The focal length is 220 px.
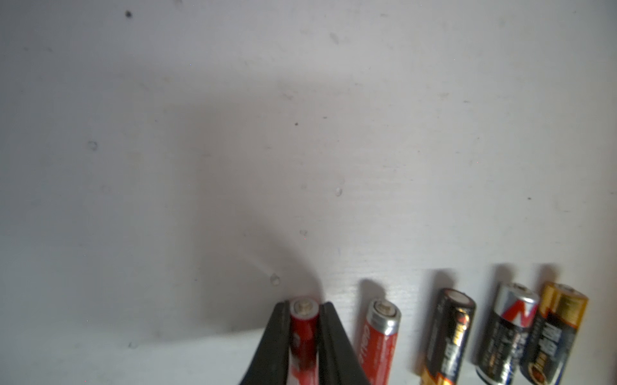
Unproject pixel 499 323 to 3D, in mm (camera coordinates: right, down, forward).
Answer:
(93, 60, 103)

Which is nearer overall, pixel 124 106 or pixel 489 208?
pixel 124 106

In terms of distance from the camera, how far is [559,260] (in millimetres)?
111

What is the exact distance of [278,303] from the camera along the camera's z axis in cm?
9.1

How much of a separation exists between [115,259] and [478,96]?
15.9 centimetres

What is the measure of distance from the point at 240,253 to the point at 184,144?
45 millimetres

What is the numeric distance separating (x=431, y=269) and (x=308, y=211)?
0.065 m

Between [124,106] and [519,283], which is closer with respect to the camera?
[124,106]

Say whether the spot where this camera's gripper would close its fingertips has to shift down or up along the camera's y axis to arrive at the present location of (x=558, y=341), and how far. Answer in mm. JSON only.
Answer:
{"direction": "down", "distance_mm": 18}

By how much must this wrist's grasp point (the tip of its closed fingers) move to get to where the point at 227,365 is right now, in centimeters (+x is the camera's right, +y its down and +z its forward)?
(-3.5, 2.3, 0.1)

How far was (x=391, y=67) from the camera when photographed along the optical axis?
0.085 meters

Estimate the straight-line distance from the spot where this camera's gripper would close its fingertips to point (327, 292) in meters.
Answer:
0.012

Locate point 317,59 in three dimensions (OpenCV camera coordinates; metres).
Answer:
(0.005, -0.046, 0.081)

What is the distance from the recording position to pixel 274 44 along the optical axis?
0.079 m

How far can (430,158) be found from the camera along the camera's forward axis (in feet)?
0.302

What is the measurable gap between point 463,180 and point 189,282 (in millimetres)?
124

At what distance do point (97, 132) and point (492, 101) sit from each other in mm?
155

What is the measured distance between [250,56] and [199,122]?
29 mm

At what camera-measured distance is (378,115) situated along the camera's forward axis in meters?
0.087

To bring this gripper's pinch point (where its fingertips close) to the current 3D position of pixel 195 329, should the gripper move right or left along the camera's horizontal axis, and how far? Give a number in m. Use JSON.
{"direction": "left", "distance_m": 0.047}

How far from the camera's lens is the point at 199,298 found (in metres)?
0.090

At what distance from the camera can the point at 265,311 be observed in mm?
95

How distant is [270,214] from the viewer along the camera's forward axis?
0.088 meters

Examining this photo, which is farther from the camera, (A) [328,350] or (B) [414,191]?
(B) [414,191]

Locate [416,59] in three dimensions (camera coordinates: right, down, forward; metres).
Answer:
(0.044, -0.048, 0.085)
